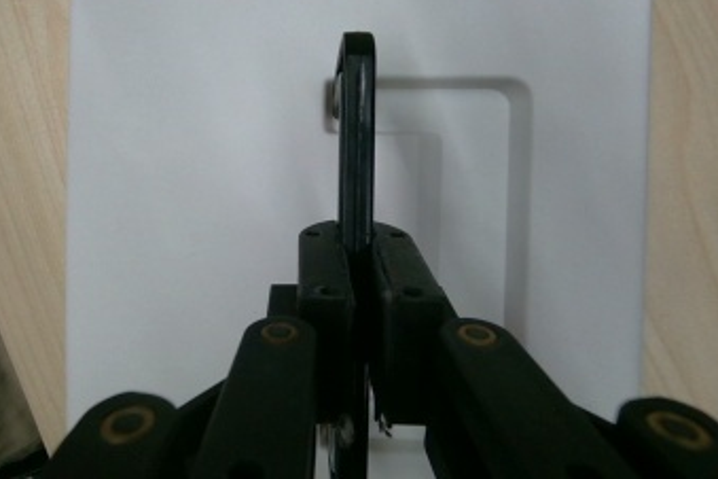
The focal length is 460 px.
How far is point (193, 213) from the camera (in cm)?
17.1
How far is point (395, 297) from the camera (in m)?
0.08
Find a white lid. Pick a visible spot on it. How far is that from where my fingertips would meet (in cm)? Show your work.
Where the fingertips would meet: at (340, 251), depth: about 11.2 cm
White lid: at (206, 130), depth: about 17.0 cm
Ahead = object depth - fingertip depth = 17.0 - 11.2 = 5.8 cm
Right of the fingertips: about -4.5 cm
Down from the fingertips: about -4.1 cm
Distance = sqrt(ahead^2 + right^2 + down^2) = sqrt(5.8^2 + (-4.5)^2 + (-4.1)^2) = 8.4 cm
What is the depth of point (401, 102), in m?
0.16
